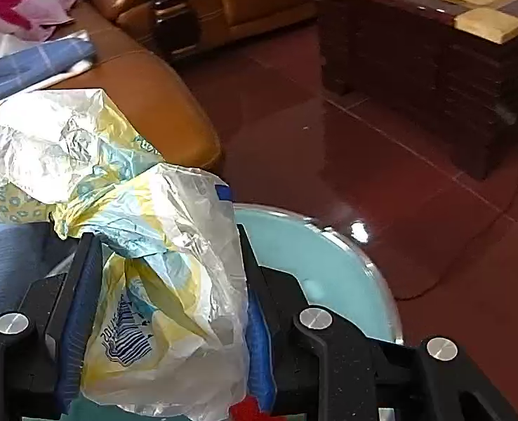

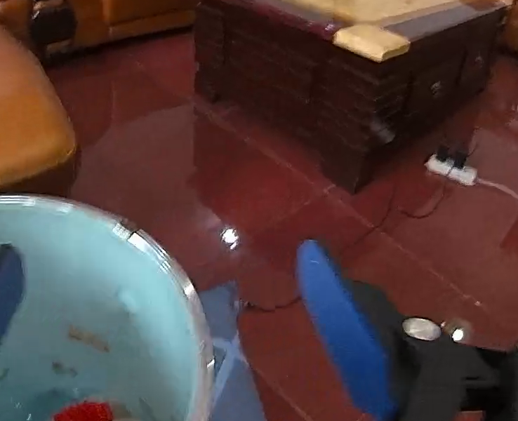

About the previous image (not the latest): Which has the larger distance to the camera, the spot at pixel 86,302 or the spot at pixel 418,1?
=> the spot at pixel 418,1
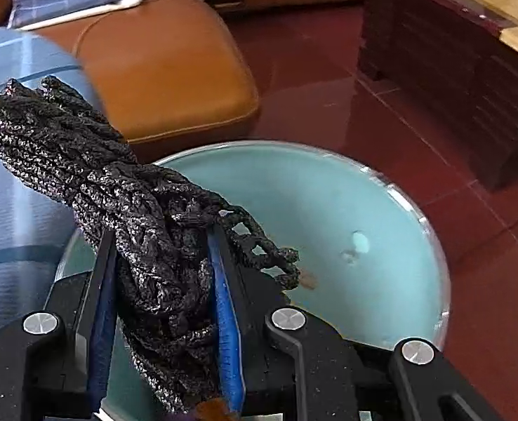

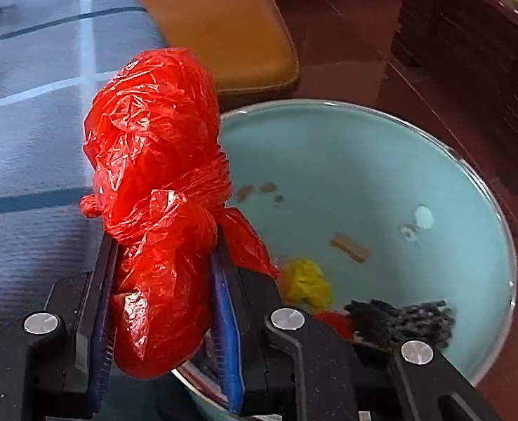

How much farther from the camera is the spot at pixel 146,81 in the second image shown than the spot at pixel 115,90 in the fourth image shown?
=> 152.1 centimetres
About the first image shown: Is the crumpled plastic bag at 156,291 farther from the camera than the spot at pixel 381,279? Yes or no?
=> no
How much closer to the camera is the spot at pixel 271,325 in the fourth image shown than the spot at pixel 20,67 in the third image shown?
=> 27.3 centimetres
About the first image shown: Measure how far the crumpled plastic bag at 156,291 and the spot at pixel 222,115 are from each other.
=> approximately 149.7 centimetres
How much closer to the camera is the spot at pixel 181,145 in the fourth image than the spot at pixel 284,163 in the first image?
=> 120.9 centimetres
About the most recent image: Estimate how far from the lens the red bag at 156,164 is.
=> approximately 10.2 centimetres
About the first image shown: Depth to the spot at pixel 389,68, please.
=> approximately 124.6 centimetres
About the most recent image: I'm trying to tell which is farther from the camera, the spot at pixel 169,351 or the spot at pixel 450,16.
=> the spot at pixel 450,16
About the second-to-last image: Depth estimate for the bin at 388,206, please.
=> approximately 28.1 centimetres
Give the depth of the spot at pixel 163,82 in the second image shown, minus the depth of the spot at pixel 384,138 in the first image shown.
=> 29.6 centimetres
